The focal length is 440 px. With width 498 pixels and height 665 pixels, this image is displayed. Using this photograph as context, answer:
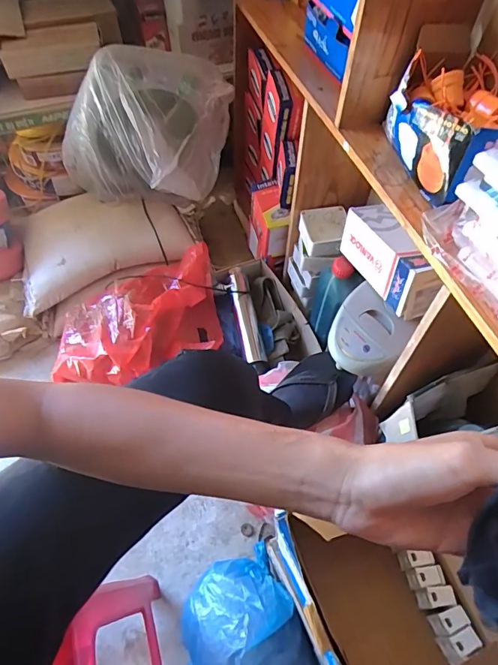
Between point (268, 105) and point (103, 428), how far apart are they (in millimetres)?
1026

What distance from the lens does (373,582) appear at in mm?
535

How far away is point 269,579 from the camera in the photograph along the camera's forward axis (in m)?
0.846

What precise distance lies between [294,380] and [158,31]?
107.8 centimetres

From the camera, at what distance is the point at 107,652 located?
0.881 m

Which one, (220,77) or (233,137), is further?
(233,137)

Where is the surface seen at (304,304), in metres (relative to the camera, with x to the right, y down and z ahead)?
(0.153, -0.077, 1.190)

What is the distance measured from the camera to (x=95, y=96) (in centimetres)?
109.1

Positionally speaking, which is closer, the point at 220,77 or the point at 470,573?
the point at 470,573

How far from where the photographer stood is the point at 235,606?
0.786 meters

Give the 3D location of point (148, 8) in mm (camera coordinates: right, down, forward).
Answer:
(-311, -1005, 1354)

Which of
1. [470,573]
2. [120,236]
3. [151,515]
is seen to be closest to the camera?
[470,573]

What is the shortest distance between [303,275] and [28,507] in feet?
2.730

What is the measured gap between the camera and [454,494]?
0.252m

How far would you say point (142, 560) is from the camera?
0.991m

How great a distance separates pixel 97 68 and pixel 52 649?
114.8 cm

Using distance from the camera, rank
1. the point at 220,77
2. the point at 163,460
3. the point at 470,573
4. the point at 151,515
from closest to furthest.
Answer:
the point at 470,573
the point at 163,460
the point at 151,515
the point at 220,77

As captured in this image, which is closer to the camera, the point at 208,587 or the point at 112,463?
the point at 112,463

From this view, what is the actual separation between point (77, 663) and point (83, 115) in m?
1.158

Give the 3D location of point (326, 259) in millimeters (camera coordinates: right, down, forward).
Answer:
(184, -173, 1033)

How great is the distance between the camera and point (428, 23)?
2.143 feet

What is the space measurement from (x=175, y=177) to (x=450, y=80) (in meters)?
0.793

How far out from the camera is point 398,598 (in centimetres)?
53.0
